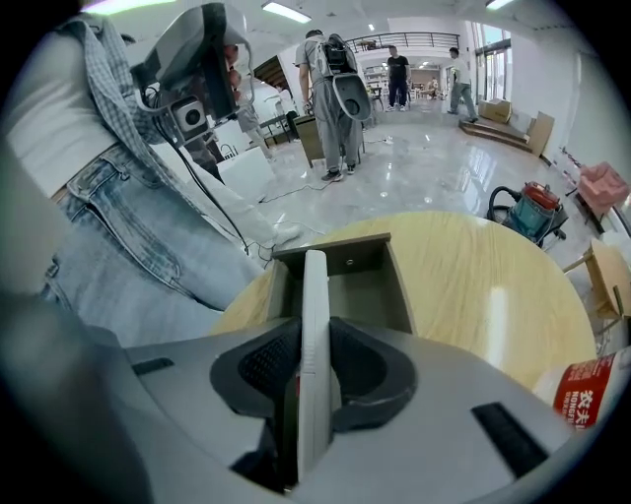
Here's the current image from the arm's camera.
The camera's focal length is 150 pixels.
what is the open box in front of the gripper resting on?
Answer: a round wooden table
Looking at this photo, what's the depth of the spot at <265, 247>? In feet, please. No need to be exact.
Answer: I'd say 5 feet.
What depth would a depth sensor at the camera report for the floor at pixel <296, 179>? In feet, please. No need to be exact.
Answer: The depth is 7 feet.
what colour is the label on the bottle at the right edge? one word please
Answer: red
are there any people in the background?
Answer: yes, a few people are standing around in the room.
